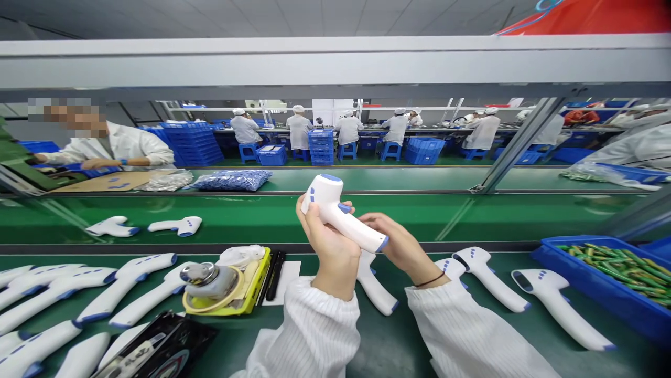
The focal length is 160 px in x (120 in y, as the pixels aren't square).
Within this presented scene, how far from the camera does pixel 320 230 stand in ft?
0.662

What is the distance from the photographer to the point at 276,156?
3.311 meters

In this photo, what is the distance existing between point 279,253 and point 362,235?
297mm

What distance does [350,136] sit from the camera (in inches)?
125.37

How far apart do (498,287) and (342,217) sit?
1.298 ft

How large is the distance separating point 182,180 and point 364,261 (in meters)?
1.123

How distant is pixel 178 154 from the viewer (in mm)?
3434

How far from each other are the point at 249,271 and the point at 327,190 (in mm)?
296

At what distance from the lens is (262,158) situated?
3.532 metres

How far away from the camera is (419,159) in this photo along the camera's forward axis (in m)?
3.516

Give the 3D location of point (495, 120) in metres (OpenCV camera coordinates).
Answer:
(3.776, -2.128, 3.685)

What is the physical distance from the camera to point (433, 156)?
341.6 centimetres

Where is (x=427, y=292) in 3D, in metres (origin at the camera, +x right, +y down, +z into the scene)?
(0.137, 0.188, 0.226)

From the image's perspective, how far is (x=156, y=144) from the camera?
45.15 inches

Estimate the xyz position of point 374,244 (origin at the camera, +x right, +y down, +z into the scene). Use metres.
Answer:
(0.058, 0.090, 0.208)

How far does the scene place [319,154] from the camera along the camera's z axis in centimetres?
318.7
